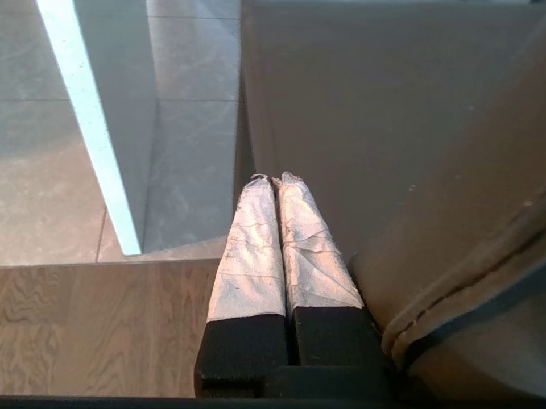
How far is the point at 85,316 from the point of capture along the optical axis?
2.385 feet

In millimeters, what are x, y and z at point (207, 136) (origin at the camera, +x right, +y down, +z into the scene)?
(-202, -211, 1132)

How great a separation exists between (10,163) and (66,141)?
0.522 feet

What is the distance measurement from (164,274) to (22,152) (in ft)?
1.915

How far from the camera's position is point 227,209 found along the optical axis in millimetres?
959

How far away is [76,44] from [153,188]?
21.90 inches

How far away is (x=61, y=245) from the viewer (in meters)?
0.820

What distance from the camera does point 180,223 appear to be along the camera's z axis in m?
0.909

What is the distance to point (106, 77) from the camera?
55.1 cm

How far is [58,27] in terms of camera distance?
42.5 centimetres

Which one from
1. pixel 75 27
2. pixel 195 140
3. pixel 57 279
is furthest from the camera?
pixel 195 140

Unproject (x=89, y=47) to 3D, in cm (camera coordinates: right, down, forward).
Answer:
(-24.1, -20.7, 46.7)

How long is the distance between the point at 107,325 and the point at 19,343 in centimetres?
16.6

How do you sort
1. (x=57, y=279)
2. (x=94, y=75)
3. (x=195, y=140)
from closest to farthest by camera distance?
(x=94, y=75), (x=57, y=279), (x=195, y=140)

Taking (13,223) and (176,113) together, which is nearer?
(13,223)

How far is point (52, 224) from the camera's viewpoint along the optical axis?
850mm

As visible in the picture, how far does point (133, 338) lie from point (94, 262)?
8.11 inches

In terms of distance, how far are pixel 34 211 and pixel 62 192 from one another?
0.273 feet

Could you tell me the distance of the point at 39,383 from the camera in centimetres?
63.8

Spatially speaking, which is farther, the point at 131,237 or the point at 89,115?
the point at 131,237

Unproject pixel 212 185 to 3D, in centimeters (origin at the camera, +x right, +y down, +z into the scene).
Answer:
(-16.7, -5.2, 100.4)

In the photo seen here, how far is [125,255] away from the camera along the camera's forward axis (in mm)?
827

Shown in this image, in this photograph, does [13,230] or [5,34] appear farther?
[5,34]
